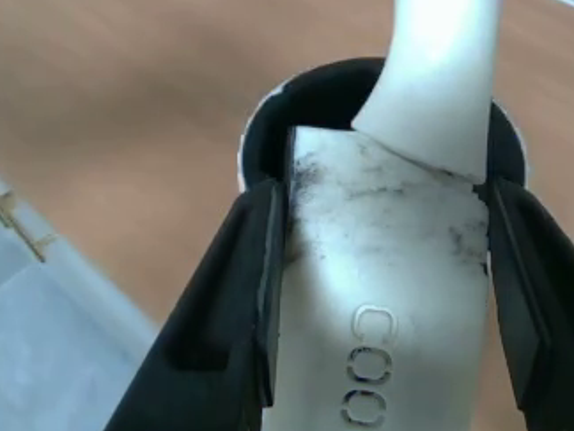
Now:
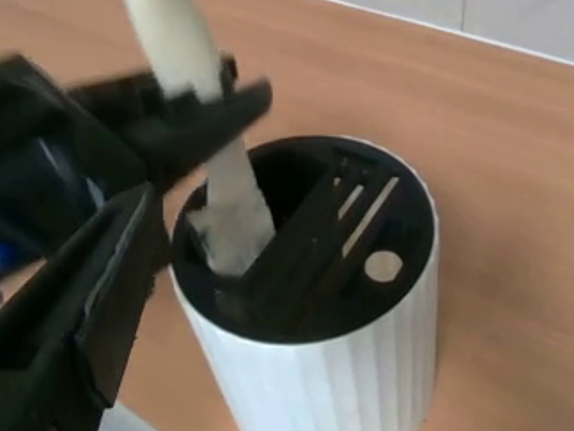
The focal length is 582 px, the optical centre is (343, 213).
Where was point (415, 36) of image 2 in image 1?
out of view
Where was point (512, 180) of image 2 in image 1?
[568, 145]
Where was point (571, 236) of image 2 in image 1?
out of view
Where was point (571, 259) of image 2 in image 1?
out of view
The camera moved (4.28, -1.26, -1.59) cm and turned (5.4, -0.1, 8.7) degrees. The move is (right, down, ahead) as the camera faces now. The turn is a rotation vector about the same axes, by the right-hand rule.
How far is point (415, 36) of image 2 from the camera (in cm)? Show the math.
Same point in image 1: out of view, so can't triangulate
Depth ≈ 79.9 cm
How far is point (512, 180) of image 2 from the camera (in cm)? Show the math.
Same point in image 1: (568, 145)
Lens distortion: small
With the camera's turn undone = (568, 145) rotated by (-5.4, 0.1, -8.7) degrees = (558, 167)
Parallax in x = 558 − 512 = 46 px
Pixels from centre = 558 − 343 = 215 px
Depth = (focal length × move right − pixels from centre × move ahead) / parallax = (582 × 4.28 − 215 × (-1.59)) / 46 = (2490.96 − (-341.85)) / 46 = 2832.81 / 46 = 61.6 cm
